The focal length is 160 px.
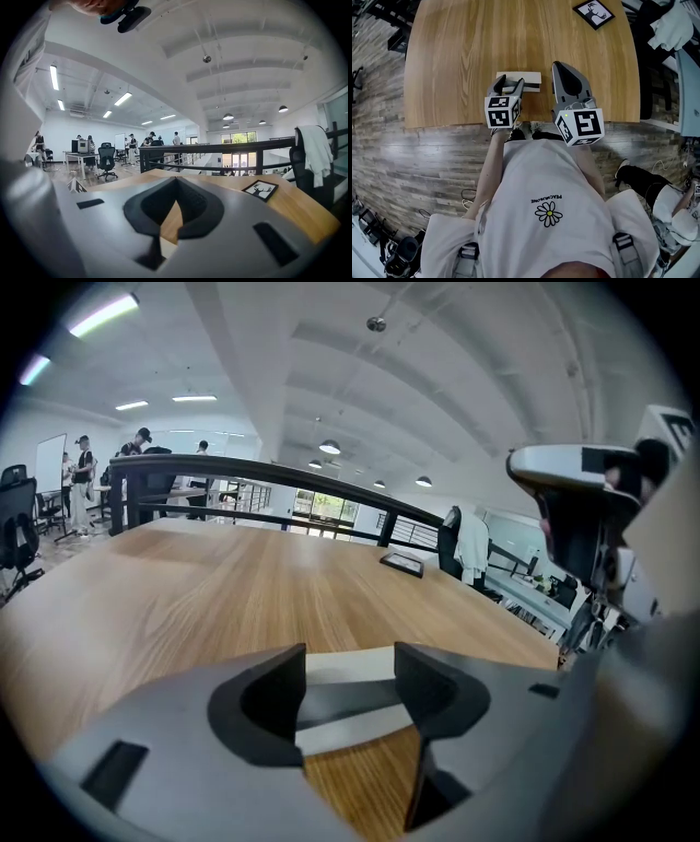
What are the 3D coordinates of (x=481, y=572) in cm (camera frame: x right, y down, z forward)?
(80.4, 5.8, 85.3)

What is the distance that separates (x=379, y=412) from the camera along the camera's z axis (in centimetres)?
318.1

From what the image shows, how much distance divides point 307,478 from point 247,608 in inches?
25.61

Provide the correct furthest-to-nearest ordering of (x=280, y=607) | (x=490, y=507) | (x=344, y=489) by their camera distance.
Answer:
(x=490, y=507)
(x=344, y=489)
(x=280, y=607)

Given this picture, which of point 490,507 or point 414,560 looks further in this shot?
point 490,507

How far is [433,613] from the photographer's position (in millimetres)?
321

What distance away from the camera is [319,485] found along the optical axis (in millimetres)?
708

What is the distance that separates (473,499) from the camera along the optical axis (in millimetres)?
4155

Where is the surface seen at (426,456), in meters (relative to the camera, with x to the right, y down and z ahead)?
(2.509, -3.532, 4.628)

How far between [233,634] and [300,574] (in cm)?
19.4

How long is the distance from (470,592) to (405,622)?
0.430 m

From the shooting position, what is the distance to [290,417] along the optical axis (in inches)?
149.02

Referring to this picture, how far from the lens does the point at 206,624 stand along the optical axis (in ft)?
0.501

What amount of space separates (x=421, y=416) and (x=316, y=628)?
4.737 meters

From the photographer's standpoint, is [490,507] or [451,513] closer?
[451,513]

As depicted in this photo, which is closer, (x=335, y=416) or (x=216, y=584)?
(x=216, y=584)

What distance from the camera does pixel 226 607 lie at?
0.191m

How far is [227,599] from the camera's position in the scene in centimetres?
20.5

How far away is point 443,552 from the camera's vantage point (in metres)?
0.810

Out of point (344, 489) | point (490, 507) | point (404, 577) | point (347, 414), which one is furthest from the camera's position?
point (490, 507)

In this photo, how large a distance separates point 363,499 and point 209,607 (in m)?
0.789

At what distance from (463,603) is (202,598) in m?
0.571

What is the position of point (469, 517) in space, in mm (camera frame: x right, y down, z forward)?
(704, -267, 831)
